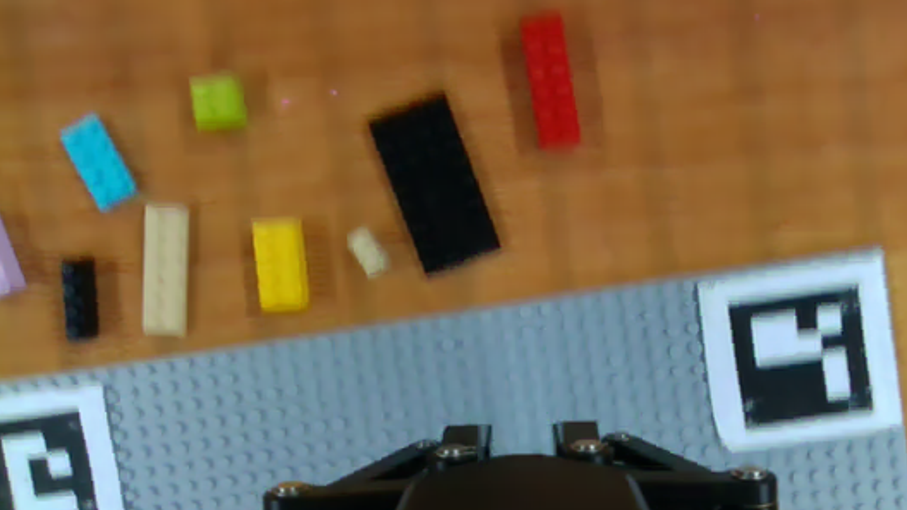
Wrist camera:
(1) For the baseplate to reach the green block at (215, 90), which vertical direction in the image does it need to move?
Solution: up
(2) Would a finger opening of 8.6 mm be too small for the green block at (215, 90)? Return a boolean.
Solution: True
(3) left or right: which way should the green block at (215, 90) move to be centred horizontally in the shot?
Solution: right
